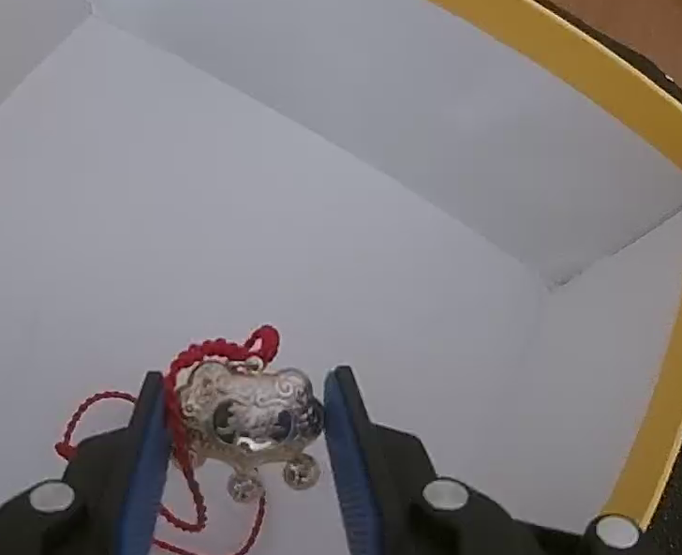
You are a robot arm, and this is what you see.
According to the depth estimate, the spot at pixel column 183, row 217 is 8 inches from the camera.
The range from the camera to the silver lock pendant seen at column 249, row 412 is 5 inches.
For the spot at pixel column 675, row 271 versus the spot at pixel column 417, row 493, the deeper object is the spot at pixel column 675, row 271.
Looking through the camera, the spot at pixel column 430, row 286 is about 8 inches away.
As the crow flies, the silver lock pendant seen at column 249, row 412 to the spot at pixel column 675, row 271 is 4 inches.
